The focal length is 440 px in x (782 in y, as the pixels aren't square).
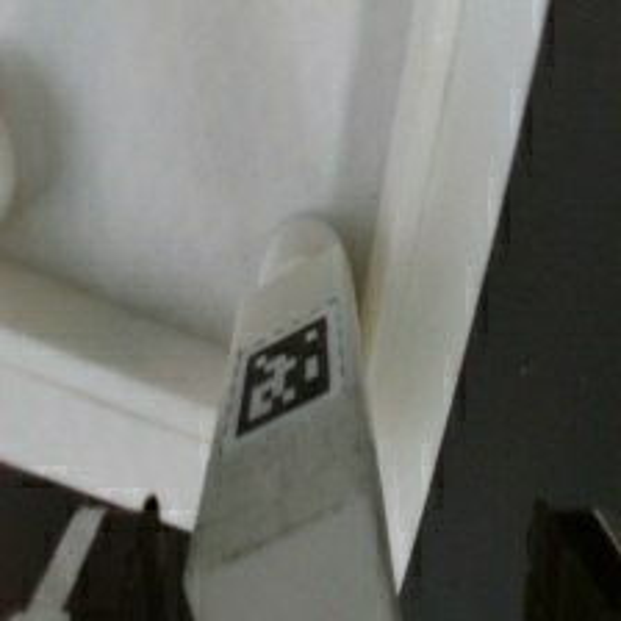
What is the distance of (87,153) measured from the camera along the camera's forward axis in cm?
14.3

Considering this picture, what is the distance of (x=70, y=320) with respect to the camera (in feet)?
0.470

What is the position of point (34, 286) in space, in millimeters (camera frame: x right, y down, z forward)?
(-94, -4, 147)

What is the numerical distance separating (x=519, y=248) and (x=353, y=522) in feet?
0.381

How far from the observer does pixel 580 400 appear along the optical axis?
0.554 feet

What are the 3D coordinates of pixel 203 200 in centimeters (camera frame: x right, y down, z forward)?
(-3.7, -2.0, 14.7)

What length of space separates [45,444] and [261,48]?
9.7 centimetres

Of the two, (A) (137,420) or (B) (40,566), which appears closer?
(A) (137,420)

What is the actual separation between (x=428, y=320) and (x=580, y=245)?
0.220ft

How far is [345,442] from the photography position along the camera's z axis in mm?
73

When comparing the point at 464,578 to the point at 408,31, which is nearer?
the point at 408,31

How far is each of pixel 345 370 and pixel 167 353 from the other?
0.084m

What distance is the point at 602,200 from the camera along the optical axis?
15.2 centimetres

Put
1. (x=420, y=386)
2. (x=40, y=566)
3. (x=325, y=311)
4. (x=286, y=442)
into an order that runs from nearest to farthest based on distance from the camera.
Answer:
(x=286, y=442) < (x=325, y=311) < (x=420, y=386) < (x=40, y=566)

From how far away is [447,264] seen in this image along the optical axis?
125 millimetres

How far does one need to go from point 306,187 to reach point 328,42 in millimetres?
27

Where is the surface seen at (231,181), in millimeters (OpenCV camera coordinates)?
(-28, -23, 146)

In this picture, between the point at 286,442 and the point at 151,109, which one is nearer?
the point at 286,442

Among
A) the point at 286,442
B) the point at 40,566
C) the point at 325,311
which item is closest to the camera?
the point at 286,442

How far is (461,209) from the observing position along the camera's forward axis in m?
0.122

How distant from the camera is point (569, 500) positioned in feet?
0.587

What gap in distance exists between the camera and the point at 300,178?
0.479ft
